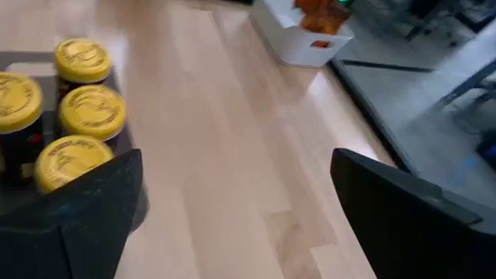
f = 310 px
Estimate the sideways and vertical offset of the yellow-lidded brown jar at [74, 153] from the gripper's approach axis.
left by 103 mm; down by 45 mm
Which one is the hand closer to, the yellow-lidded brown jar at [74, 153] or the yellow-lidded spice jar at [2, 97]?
yellow-lidded brown jar
